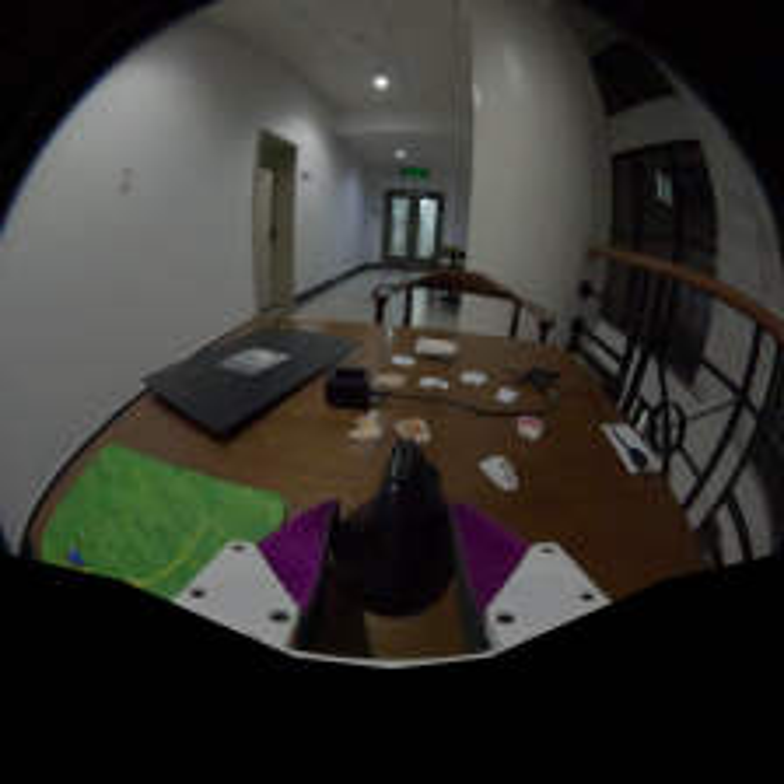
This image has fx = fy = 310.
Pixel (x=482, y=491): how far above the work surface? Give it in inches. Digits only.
0.0
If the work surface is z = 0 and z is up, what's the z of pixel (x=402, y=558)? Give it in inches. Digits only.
3.2
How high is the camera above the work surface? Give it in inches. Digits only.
7.6
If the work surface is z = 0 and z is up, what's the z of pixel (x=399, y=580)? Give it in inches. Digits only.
2.8
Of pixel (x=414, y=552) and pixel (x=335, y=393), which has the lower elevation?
pixel (x=335, y=393)
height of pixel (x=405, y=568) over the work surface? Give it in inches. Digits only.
3.0
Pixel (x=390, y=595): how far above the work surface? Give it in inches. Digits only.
2.4
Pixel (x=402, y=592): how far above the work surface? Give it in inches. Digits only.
2.5
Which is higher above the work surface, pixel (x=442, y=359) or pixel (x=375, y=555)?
pixel (x=375, y=555)
